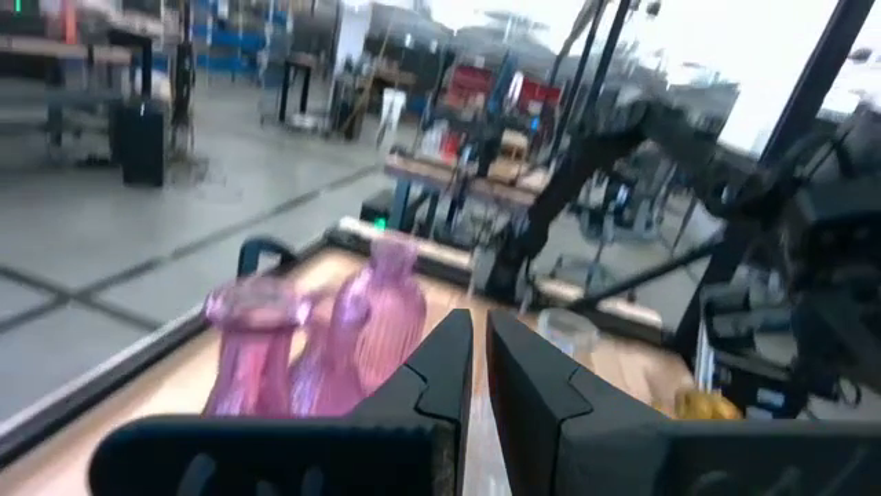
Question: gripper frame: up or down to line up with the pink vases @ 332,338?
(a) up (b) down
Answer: (b) down

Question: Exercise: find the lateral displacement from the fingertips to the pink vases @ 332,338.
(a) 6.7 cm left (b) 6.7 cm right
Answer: (a) 6.7 cm left

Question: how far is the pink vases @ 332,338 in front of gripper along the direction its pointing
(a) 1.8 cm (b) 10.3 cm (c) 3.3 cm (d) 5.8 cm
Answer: (b) 10.3 cm

